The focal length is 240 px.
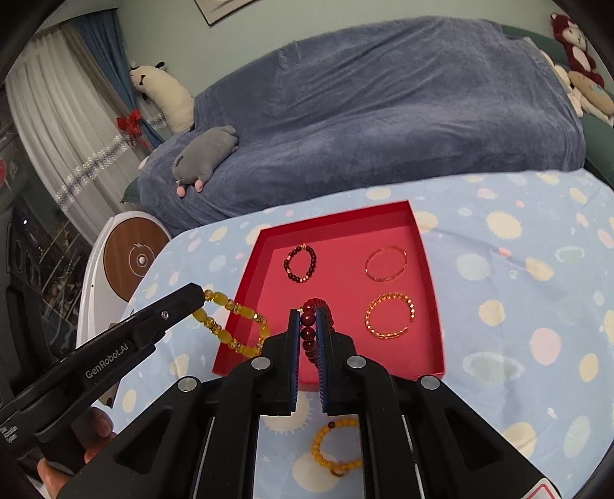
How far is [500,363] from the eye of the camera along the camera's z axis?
0.164m

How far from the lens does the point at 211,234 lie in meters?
0.572

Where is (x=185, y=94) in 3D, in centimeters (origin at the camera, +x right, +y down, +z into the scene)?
(-92.5, -123.6, 130.3)

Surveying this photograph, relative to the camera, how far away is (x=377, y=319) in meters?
0.263

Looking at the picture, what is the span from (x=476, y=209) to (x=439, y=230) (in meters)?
0.087

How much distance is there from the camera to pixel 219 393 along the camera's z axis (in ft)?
0.207

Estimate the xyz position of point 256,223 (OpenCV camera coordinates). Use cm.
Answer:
(-11.4, -7.7, 51.6)

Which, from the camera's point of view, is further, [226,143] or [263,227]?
[226,143]

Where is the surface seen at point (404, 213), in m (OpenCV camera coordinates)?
(0.141, -0.066, 0.325)

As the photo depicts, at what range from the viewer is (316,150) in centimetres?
83.0

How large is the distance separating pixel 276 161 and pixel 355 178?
331mm

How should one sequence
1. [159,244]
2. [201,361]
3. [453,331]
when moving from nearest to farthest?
[453,331], [201,361], [159,244]

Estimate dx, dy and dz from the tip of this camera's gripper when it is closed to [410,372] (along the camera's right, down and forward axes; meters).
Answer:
(0.103, 0.080, 0.077)

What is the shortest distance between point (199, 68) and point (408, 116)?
1.501 metres

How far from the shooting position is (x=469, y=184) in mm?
353

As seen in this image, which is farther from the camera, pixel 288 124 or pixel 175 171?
pixel 288 124

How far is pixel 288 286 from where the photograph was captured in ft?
1.146

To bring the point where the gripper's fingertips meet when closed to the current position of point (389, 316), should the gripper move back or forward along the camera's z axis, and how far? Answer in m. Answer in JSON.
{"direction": "forward", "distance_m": 0.130}

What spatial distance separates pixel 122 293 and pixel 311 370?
1.090 metres

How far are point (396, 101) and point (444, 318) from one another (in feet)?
3.323

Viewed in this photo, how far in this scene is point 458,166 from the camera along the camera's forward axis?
676 millimetres

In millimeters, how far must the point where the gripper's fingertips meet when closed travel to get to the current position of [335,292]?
188

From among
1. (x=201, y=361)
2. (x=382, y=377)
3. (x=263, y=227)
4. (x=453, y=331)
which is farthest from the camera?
(x=263, y=227)

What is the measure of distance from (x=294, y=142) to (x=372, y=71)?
55.3cm

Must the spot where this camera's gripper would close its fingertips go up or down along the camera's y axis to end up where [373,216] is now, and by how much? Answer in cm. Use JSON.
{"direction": "up", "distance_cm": 9.8}

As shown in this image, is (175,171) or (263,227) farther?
(175,171)

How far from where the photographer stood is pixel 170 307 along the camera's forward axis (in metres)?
0.123
